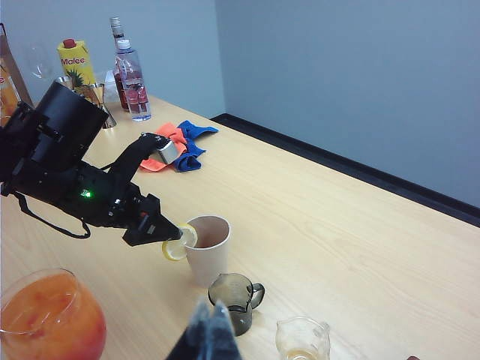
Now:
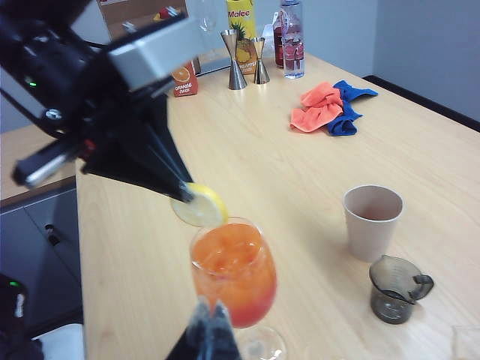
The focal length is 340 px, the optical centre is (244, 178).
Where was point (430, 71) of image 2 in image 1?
[271, 107]
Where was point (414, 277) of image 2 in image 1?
[247, 288]
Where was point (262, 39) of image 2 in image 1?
[102, 85]
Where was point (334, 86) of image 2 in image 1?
[178, 126]
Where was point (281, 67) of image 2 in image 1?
[127, 110]
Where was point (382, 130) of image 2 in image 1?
[222, 161]
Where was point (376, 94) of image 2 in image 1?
[217, 130]
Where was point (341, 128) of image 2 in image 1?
[186, 164]
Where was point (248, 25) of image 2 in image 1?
[85, 71]
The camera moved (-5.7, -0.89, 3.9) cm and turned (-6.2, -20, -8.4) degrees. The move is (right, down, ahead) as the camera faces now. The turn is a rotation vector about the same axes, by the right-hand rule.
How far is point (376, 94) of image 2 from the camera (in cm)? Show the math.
In image 1: (217, 130)
Lens distortion: small
Without the rotation = (217, 130) rotated by (6.2, 20, 8.4) degrees = (349, 94)
Shift in x = 349 - 376 = -27 px
Pixels from centre = 349 - 244 = 105 px
Depth = (focal length * move right - pixels from centre * move ahead) / shift = (340 * (-5.7) - 105 * 3.9) / (-27) = (-1938 - 409.5) / (-27) = -2347.5 / (-27) = 86.9 cm
